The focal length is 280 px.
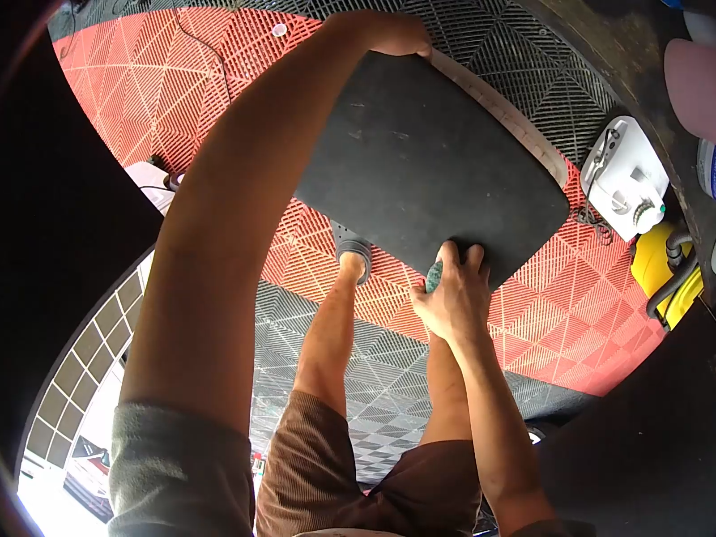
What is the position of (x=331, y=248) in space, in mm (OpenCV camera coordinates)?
(-78, -57, 803)

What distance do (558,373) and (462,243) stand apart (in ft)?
3.975

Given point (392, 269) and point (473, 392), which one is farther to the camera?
point (392, 269)

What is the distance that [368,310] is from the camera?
0.928 meters

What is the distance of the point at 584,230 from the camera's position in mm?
628

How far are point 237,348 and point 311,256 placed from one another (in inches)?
28.11

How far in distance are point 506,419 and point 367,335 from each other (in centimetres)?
79.6

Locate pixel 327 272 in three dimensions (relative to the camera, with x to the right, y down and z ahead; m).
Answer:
(-0.097, 0.013, 0.866)

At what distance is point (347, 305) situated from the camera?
61.0cm

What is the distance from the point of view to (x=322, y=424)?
14.99 inches

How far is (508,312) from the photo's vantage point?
2.772ft

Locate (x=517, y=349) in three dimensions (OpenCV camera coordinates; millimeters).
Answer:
(653, 334, 961)

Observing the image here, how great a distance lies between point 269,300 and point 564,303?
1.096 meters

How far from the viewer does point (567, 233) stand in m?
0.644

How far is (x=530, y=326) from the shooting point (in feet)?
2.872

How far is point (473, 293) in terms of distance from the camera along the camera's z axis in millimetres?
304

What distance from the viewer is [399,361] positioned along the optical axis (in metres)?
1.097

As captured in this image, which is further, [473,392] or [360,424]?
[360,424]

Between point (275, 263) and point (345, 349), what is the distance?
1.469 feet

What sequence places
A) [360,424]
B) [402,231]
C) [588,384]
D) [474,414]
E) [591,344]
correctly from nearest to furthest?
[474,414]
[402,231]
[591,344]
[588,384]
[360,424]

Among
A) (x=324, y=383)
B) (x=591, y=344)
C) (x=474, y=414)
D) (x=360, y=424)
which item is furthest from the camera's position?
(x=360, y=424)

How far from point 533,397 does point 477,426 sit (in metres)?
1.332

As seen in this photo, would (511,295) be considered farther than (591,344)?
No
